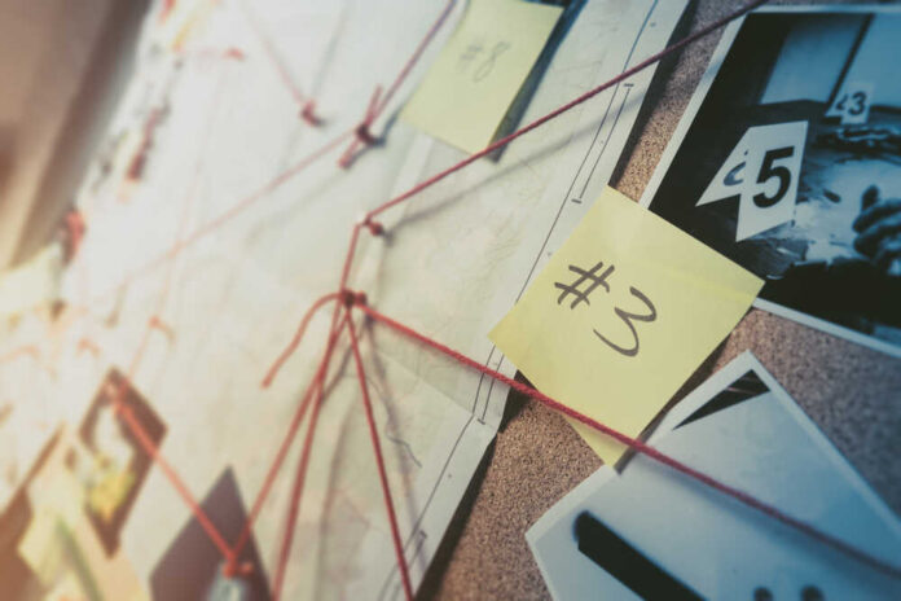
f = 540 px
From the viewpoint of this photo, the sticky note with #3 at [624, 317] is 17cm away.
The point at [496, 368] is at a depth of 19cm.
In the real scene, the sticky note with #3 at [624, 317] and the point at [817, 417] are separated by 6cm, point to point.
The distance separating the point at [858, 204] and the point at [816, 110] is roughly 3cm.
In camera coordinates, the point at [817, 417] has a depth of 15cm.
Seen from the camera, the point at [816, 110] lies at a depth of 16cm.
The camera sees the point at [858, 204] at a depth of 15cm.
